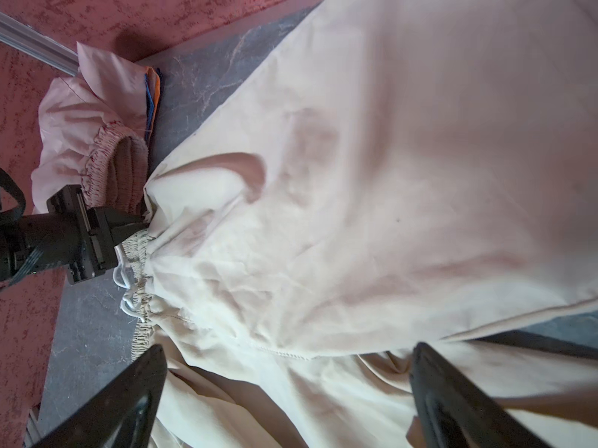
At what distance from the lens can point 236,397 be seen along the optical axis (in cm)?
25.2

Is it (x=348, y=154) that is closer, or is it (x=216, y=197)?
(x=348, y=154)

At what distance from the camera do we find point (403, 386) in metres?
0.177

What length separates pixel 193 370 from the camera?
0.277 meters

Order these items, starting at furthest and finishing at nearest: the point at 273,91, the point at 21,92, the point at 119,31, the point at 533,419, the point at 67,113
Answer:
1. the point at 21,92
2. the point at 119,31
3. the point at 67,113
4. the point at 273,91
5. the point at 533,419

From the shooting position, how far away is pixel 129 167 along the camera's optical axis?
1.217 feet

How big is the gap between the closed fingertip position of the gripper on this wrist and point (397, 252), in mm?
119

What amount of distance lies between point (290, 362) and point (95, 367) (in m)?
0.420

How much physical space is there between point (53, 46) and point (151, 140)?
1.111ft

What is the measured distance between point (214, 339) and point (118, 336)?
0.794 ft

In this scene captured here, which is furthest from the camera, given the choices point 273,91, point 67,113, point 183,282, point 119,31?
point 119,31

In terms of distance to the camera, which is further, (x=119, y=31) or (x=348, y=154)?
(x=119, y=31)

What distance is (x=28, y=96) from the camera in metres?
0.474

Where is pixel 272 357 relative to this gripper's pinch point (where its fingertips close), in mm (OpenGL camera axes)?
(-17, -59, -123)

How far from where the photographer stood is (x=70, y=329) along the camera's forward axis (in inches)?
18.98

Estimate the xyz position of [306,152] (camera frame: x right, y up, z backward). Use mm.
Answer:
(5, 57, -215)

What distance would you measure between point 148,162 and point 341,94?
337 mm

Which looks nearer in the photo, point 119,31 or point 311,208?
point 311,208

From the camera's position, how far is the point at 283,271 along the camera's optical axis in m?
0.218

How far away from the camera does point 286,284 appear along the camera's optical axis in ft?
0.708

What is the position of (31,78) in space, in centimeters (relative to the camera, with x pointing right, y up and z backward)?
(-54.8, 27.8, -47.4)

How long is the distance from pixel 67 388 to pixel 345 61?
2.281 ft

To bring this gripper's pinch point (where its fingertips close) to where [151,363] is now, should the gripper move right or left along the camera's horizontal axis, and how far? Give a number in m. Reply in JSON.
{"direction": "left", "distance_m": 0.044}

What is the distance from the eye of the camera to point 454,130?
0.615 feet

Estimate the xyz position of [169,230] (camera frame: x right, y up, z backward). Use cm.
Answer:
(-16.8, -0.8, -31.5)

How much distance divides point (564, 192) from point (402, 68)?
0.437 feet

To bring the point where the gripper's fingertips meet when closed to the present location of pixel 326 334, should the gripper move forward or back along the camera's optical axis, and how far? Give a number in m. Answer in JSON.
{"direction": "forward", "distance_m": 0.099}
